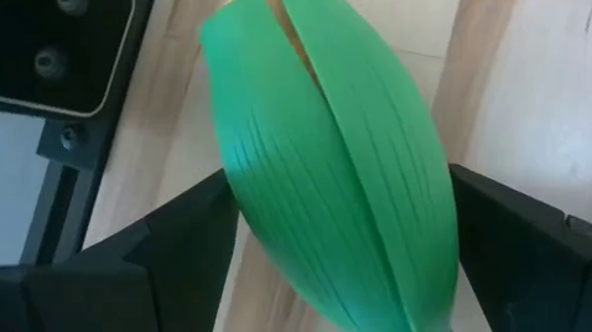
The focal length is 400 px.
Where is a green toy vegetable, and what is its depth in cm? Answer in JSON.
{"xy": [332, 152], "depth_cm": 7.6}
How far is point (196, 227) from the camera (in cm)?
7.4
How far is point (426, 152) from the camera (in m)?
0.081
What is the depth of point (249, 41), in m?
0.083
